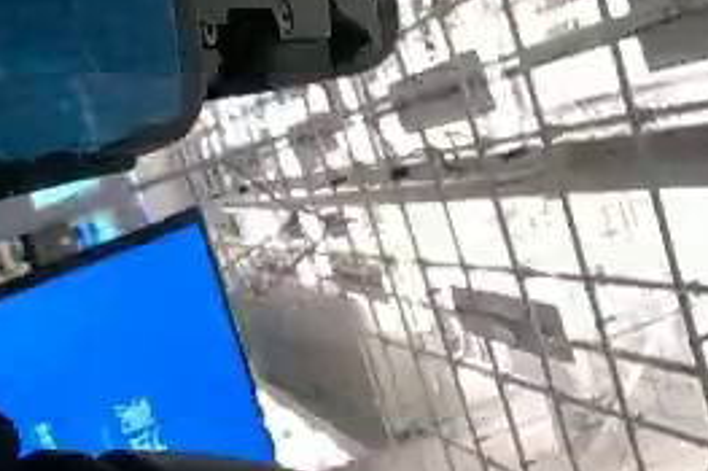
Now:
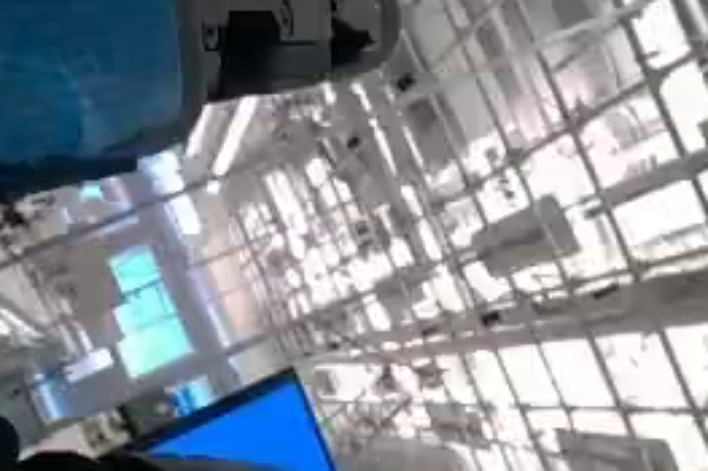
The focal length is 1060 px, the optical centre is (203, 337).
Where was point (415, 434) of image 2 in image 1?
[316, 283]
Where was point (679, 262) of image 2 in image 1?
[589, 129]
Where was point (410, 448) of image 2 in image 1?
[310, 296]
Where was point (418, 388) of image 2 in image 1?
[323, 237]
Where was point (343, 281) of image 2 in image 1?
[257, 124]
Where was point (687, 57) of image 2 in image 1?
out of view
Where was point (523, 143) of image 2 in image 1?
out of view
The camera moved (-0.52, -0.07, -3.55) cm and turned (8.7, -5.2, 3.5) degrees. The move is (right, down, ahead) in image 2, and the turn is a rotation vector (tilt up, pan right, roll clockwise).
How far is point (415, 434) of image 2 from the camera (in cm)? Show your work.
Same point in image 1: (316, 283)
Lens distortion: small
Corrected for the turn = (316, 283) rotated by (-8.7, 5.2, -3.5) degrees = (417, 435)
Parallax in x = 417 - 415 = 2 px, too small to triangulate
Estimated depth: about 627.2 cm
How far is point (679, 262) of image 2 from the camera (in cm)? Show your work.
Same point in image 1: (589, 129)
Lens distortion: small
Corrected for the turn = (589, 129) rotated by (-8.7, 5.2, -3.5) degrees = (684, 262)
Parallax in x = 684 - 679 = 5 px, too small to triangulate
Estimated depth: about 393.3 cm
